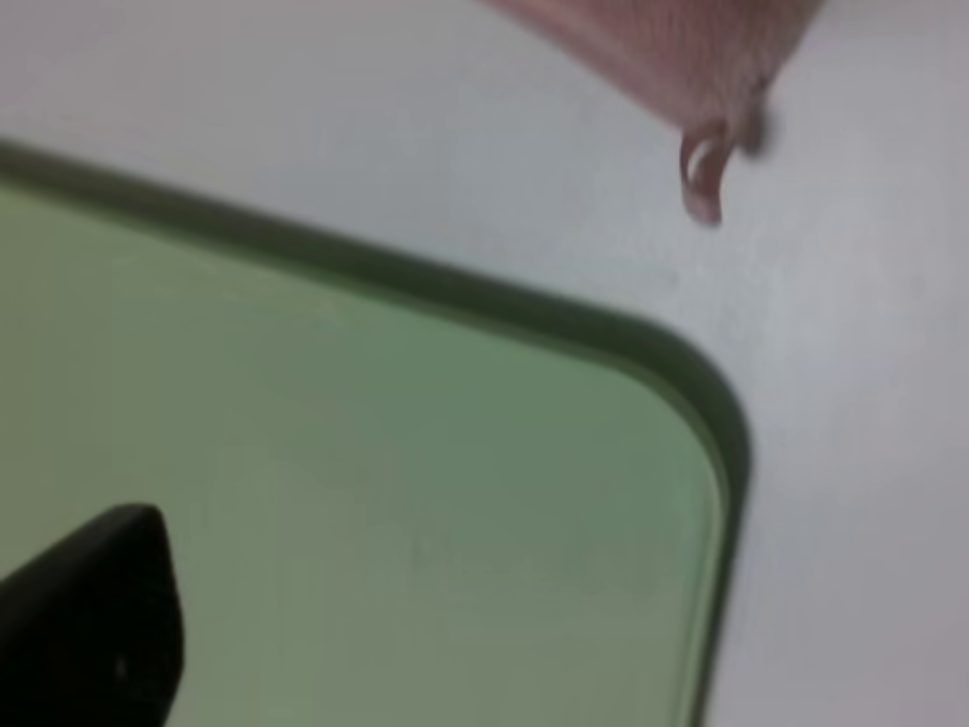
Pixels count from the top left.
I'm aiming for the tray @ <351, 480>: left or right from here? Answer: left
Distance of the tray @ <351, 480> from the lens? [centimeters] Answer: 31.5
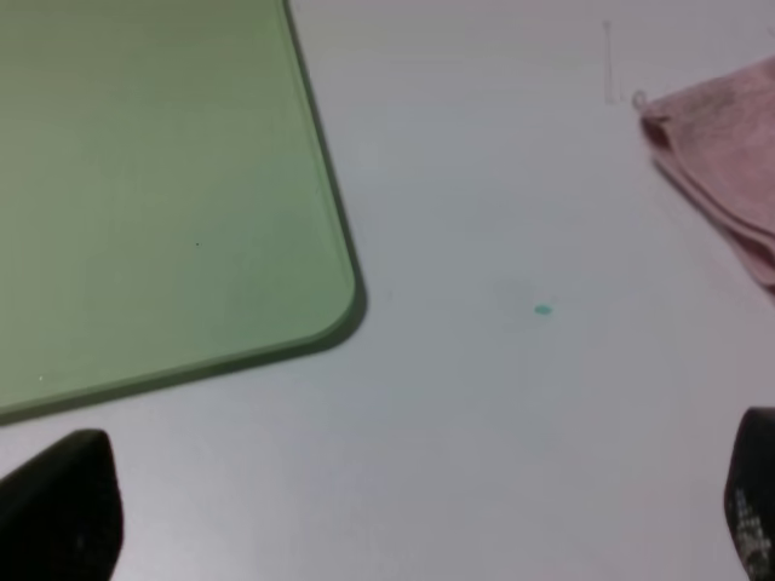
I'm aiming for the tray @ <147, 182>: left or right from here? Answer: left
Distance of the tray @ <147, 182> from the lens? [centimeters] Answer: 46.8
